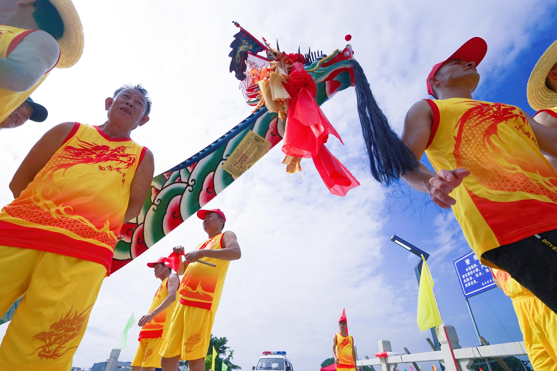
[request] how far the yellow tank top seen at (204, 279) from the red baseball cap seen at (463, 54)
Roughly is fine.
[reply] about 190 cm
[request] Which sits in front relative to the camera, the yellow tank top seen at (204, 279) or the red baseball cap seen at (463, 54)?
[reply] the red baseball cap
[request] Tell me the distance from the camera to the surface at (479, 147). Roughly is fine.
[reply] about 113 cm
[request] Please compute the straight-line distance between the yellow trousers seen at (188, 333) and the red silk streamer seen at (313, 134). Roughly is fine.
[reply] about 143 cm
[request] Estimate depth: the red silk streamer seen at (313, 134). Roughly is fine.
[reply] about 209 cm
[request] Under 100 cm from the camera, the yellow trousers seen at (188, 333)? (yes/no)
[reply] no
